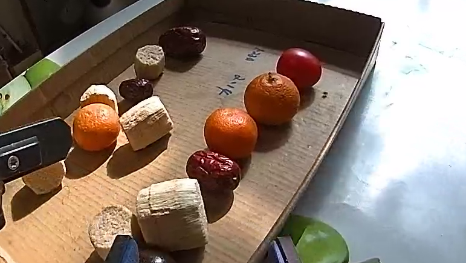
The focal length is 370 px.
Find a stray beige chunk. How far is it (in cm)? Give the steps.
Pixel: (170, 209)
Opposite edges: (164, 182), (179, 250)
Span in pixels = sqrt((179 - 164)^2 + (250 - 182)^2) = 70 px
True span ≈ 3.3 cm
Distance from the camera = focal length * true span / span in pixels = 370 * 3.3 / 70 = 17.4 cm
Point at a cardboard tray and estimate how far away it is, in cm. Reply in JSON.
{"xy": [43, 250], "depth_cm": 19.7}
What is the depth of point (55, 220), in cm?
21.2
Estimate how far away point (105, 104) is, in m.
0.256
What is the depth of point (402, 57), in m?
0.280
